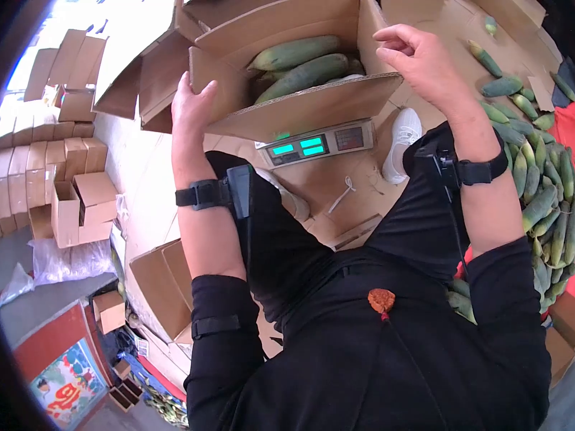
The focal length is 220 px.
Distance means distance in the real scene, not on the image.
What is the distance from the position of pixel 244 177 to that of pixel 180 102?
0.481 feet

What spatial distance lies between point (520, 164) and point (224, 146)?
3.412 feet

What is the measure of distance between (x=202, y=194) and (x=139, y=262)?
0.570 m

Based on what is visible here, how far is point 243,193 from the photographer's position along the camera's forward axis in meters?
0.289

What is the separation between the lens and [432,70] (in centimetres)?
13.9

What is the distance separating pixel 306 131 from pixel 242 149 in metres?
0.266

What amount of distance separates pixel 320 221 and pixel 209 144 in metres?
0.468

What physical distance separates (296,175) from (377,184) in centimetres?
25.6

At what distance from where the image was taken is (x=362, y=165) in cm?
63.9

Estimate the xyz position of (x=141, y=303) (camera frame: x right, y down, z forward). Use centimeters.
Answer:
(-109.4, 62.4, 127.1)

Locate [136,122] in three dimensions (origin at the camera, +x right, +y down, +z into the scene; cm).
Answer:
(-87.2, -50.6, 95.0)

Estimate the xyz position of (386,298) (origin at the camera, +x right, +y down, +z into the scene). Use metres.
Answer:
(0.120, 0.105, 0.242)

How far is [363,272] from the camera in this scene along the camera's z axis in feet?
1.061

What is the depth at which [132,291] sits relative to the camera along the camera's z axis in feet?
4.166

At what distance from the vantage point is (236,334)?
0.698 ft

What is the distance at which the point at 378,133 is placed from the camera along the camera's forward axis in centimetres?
60.8

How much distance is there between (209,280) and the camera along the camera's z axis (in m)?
0.268

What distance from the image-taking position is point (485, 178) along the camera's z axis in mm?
143
